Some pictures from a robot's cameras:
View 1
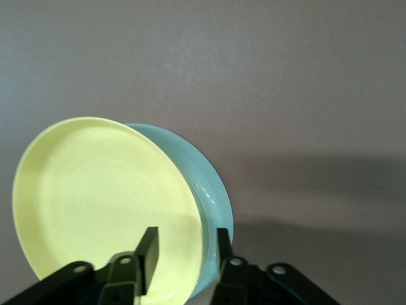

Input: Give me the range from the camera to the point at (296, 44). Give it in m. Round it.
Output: 0.18
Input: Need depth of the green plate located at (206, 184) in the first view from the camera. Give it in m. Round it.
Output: 0.19
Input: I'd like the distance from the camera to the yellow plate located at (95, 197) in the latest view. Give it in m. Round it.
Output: 0.19
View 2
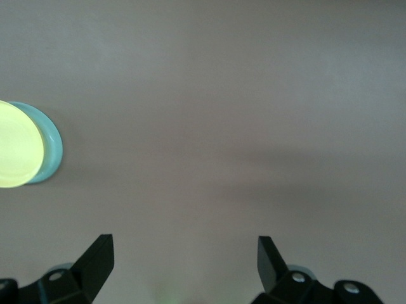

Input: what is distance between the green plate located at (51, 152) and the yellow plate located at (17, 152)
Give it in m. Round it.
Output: 0.06
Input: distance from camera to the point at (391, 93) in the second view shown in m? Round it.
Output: 0.53
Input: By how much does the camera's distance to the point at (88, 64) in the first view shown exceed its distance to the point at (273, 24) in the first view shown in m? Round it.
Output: 0.05
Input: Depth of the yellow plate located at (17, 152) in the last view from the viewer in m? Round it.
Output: 0.49
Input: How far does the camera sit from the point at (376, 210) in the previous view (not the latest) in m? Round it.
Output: 0.18
